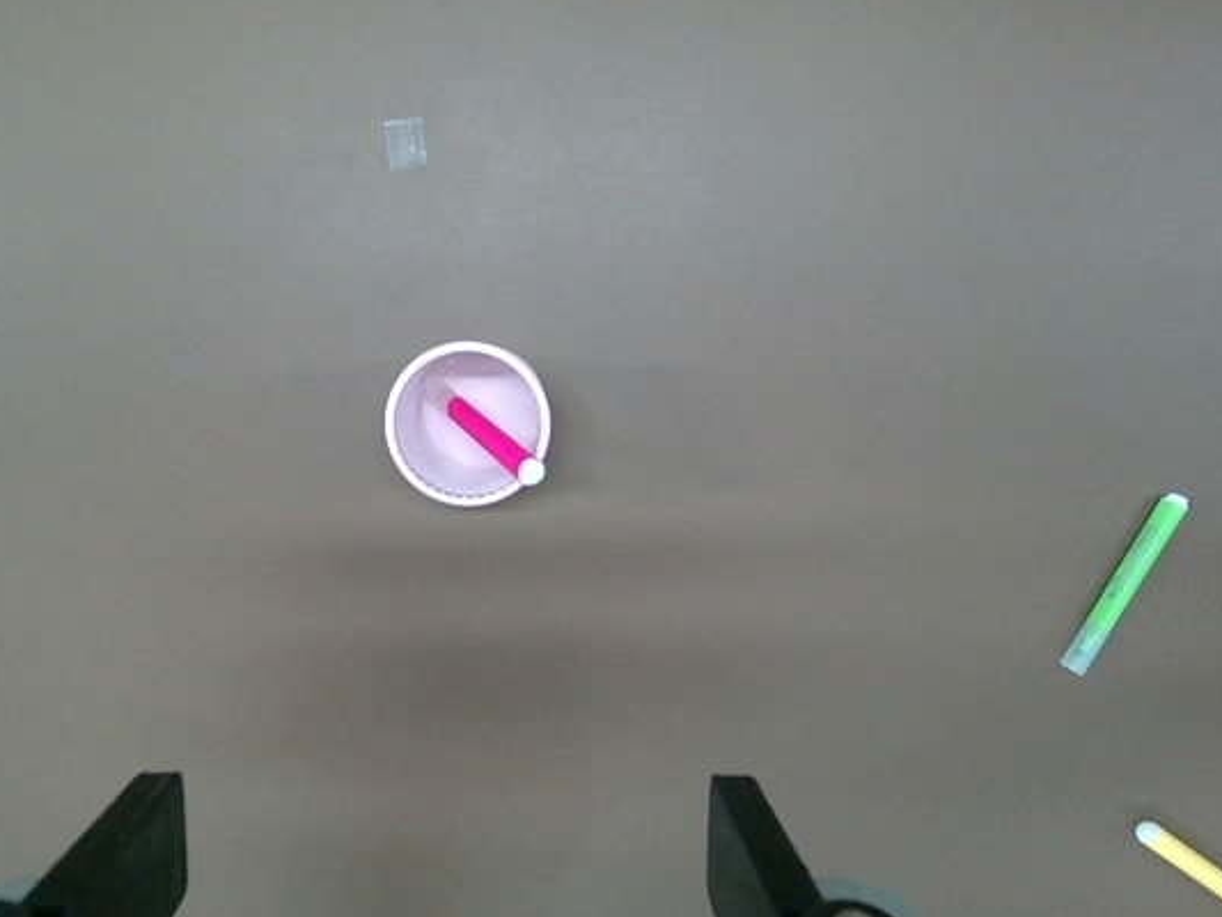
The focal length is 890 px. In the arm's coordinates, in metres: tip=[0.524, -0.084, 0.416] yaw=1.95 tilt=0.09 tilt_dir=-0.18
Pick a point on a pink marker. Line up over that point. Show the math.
Pink marker: at (507, 452)
Going straight down, the gripper lands at: (520, 458)
Offset right in the picture ≈ -0.007 m
Offset up in the picture ≈ 0.003 m
Picture right, in the arm's axes = (cos(yaw), sin(yaw)) = (cos(1.95), sin(1.95)) = (-0.370, 0.929)
Picture up, in the arm's axes = (-sin(yaw), cos(yaw)) = (-0.929, -0.370)
Move = offset right · picture right + offset up · picture up = -0.007 · (-0.370, 0.929) + 0.003 · (-0.929, -0.370) = (0.000, -0.008) m
New position = tip + move = (0.524, -0.084) + (0.000, -0.008) = (0.524, -0.092) m
Length of the move = √(0.000² + (-0.008)²) = 0.008 m
Lined up to begin with (within 0.02 m)? 0.008 < 0.02, so yes
